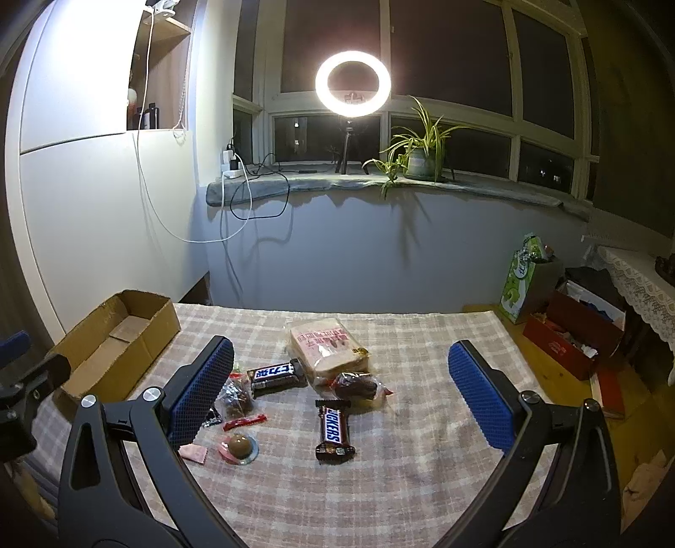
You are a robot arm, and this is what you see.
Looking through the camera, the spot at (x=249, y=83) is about 1.172 m away.
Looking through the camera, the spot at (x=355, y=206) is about 0.785 m away.
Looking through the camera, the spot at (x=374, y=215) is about 0.793 m away.
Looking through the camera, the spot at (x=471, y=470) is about 0.185 m away.
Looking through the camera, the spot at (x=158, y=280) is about 0.612 m away.
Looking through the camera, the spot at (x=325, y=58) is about 1.185 m away.
